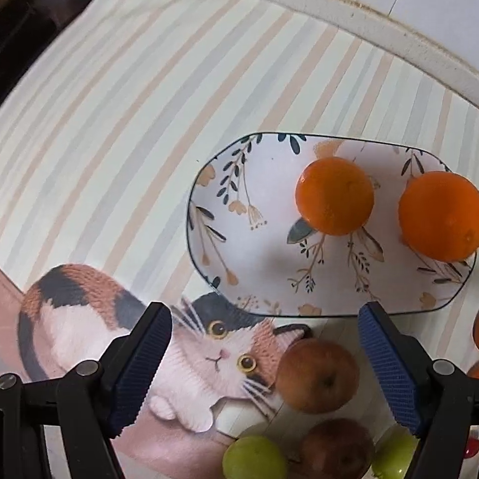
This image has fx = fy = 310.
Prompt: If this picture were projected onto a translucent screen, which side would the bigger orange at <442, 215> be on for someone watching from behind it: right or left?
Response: Left

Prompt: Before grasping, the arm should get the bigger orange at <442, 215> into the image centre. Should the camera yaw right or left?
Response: Right

